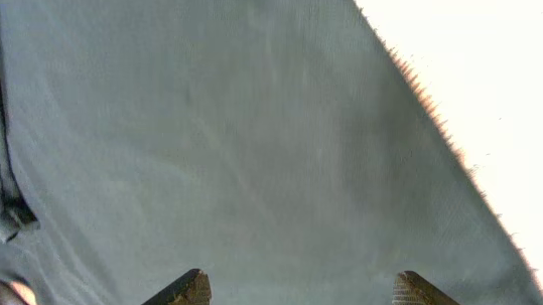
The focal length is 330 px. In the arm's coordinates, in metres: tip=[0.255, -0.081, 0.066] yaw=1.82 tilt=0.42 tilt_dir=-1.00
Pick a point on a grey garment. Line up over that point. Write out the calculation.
Grey garment: pixel (230, 152)
Going straight down, the gripper lands at: (364, 163)
Error right in the image ≈ -0.076 m
Error up in the image ≈ -0.012 m, ignoring height (the point only appears above the landing spot because of the viewpoint)
Image right, in the arm's axes = (cos(yaw), sin(yaw)) = (cos(1.82), sin(1.82)) = (-0.247, 0.969)
Image up, in the arm's axes = (-sin(yaw), cos(yaw)) = (-0.969, -0.247)
Move = error right × image right + error up × image up = -0.076 × (-0.247, 0.969) + (-0.012) × (-0.969, -0.247) = (0.030, -0.071) m
New position = tip + move = (0.255, -0.081) + (0.030, -0.071) = (0.285, -0.152) m
Distance to move = √(0.030² + (-0.071)²) = 0.077 m
Lined up already (within 0.02 m)? 0.077 ≥ 0.02, so no
